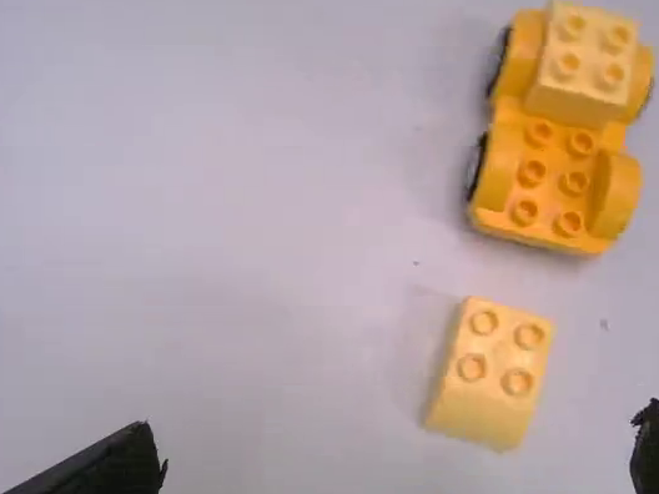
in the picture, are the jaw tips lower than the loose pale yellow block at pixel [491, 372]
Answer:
yes
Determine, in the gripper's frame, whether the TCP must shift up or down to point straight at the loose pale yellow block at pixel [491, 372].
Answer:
down
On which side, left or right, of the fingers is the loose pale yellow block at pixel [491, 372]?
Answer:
right
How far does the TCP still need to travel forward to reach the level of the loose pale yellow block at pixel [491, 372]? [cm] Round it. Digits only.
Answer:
6
